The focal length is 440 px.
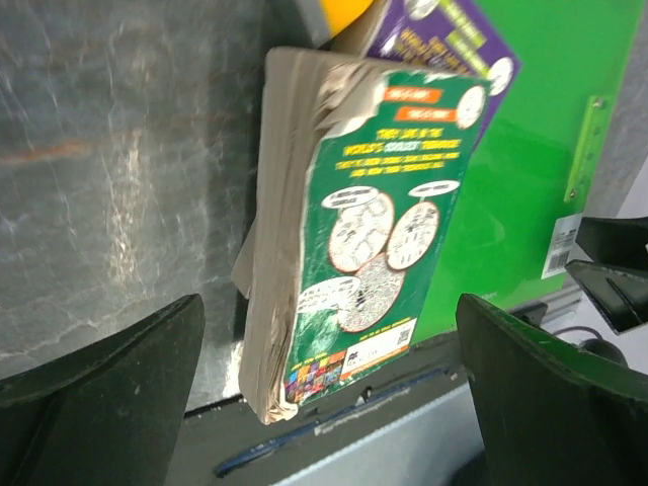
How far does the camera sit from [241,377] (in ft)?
0.867

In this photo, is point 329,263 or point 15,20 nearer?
point 15,20

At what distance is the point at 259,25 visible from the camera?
0.198 m

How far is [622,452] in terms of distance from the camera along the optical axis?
0.062 meters

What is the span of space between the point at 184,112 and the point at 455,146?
144mm

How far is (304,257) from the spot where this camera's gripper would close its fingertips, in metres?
0.058

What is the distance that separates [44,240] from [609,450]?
0.657 ft

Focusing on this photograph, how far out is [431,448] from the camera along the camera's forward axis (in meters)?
0.624

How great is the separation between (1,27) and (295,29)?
0.110 meters

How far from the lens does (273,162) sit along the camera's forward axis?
19.8 cm

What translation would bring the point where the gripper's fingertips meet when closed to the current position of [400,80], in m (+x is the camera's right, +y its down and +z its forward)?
(0.031, -0.089, 0.037)

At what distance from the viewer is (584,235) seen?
47.6cm

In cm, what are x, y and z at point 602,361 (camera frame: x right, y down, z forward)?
(5.6, 2.4, 8.5)

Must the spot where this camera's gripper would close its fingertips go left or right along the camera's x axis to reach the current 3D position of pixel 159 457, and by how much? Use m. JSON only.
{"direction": "left", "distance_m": 0.043}

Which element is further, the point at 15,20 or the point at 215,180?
the point at 215,180

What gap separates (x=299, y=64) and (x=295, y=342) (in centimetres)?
13.6

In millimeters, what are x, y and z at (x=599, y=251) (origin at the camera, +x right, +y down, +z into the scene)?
(307, 10, 477)

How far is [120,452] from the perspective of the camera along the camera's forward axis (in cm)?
9.1

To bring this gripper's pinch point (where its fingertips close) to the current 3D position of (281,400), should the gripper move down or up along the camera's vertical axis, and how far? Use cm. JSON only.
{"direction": "down", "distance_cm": 6.8}

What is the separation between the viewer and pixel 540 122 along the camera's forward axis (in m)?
0.368

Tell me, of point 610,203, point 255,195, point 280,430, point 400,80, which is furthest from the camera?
point 610,203

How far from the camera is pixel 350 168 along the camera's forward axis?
0.197m

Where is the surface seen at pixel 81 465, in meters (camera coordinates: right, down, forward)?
(-0.042, 0.039, 0.077)

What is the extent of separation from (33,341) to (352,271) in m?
0.154

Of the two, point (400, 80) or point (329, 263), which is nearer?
point (400, 80)

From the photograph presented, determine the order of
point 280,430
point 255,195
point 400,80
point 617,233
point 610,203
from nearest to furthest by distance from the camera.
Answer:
point 400,80
point 255,195
point 280,430
point 617,233
point 610,203

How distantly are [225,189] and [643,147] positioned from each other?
700mm
